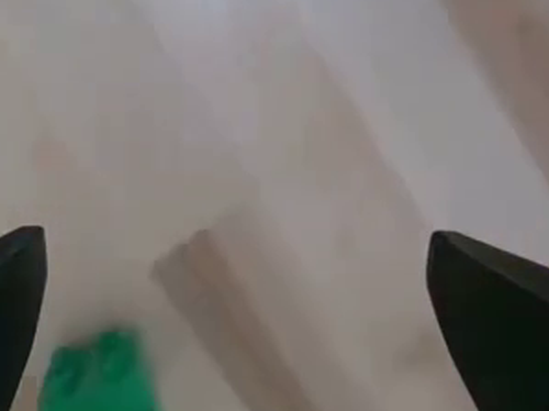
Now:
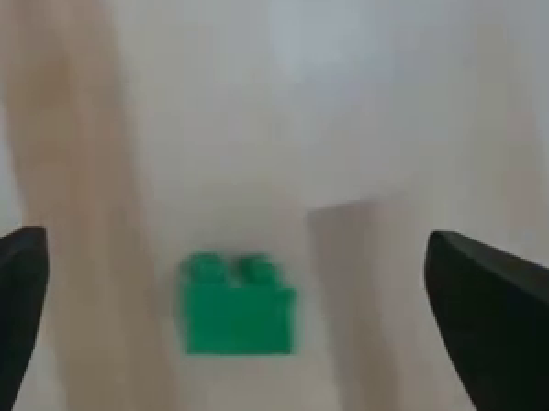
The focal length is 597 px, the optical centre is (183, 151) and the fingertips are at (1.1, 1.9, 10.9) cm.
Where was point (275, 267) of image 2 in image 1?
[137, 333]
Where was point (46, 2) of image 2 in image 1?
out of view
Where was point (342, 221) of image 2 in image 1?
[187, 259]
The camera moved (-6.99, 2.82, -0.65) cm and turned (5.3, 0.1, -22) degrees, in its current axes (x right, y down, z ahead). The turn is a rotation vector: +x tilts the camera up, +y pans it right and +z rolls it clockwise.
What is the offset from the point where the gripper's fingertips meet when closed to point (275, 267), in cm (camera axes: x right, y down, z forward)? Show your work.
In image 1: (137, 333)
Lens distortion: small
Corrected for the turn = (137, 333) rotated by (-5.3, -0.1, 22) degrees = (57, 362)
Shift in x = 57 - 275 = -218 px
Pixels from centre = 57 - 183 = -126 px
Depth = (focal length * move right - pixels from centre * move ahead) / shift = (597 * (-6.99) - (-126) * (-0.65)) / (-218) = (-4173.03 - 81.9) / (-218) = -4254.93 / (-218) = 19.5 cm
Right of the camera = (x - centre x) * depth / focal length = (275 - 183) * 19.5 / 597 = 3.0 cm
Down from the camera = (y - centre y) * depth / focal length = (267 - 151) * 19.5 / 597 = 3.8 cm
From the fingertips = (right, down, depth) - fingertips = (3.0, 3.8, 19.5) - (1.1, 1.9, 10.9) = (1.9, 1.9, 8.6) cm
Between the fingers? no
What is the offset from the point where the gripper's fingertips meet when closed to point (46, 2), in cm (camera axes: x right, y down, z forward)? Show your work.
In image 1: out of view, so can't triangulate
Depth by eye ≈ 19.3 cm
Right of the camera = (x - centre x) * depth / focal length = (46 - 183) * 19.3 / 597 = -4.4 cm
Down from the camera = (y - centre y) * depth / focal length = (2 - 151) * 19.3 / 597 = -4.8 cm
From the fingertips = (right, down, depth) - fingertips = (-4.4, -4.8, 19.3) - (1.1, 1.9, 10.9) = (-5.5, -6.7, 8.4) cm
Between the fingers? no
